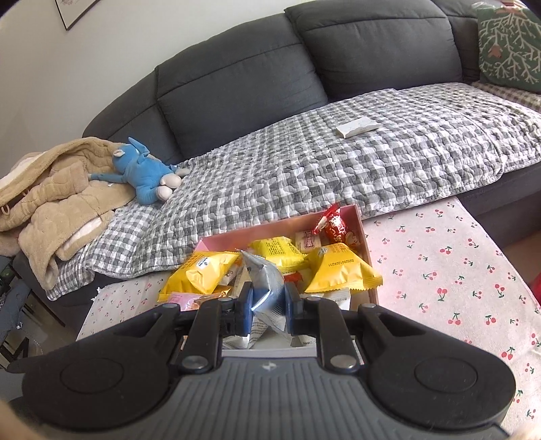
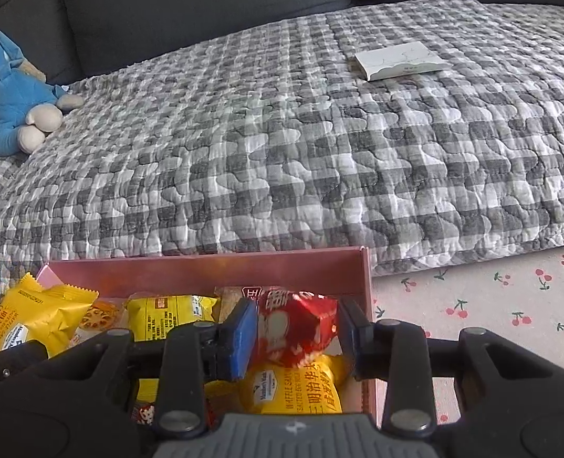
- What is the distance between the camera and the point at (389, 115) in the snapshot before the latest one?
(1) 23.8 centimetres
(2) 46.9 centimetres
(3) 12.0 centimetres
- (2)
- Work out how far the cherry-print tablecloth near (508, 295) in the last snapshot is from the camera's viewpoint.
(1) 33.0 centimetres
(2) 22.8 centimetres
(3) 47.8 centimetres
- (2)
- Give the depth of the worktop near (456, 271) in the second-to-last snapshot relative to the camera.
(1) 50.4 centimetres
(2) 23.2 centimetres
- (2)
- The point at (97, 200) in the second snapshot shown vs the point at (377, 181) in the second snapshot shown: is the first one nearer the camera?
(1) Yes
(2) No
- (2)
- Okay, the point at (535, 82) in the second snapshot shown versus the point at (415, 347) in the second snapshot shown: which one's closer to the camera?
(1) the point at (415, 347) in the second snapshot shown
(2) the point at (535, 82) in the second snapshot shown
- (1)
